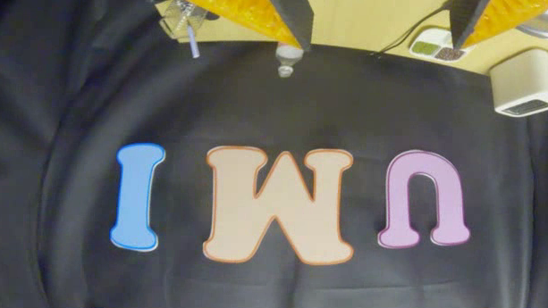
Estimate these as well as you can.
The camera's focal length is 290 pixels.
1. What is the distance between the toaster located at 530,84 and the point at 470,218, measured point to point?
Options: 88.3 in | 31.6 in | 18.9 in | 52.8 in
18.9 in
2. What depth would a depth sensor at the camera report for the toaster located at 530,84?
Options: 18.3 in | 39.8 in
18.3 in
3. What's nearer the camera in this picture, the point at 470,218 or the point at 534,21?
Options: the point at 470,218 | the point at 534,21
the point at 534,21
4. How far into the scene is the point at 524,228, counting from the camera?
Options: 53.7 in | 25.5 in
25.5 in
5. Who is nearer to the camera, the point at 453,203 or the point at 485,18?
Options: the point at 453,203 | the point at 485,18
the point at 485,18
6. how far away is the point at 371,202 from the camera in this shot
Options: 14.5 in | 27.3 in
27.3 in
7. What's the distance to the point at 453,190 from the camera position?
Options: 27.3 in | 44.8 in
27.3 in
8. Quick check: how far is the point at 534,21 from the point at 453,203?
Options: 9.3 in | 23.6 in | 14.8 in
23.6 in
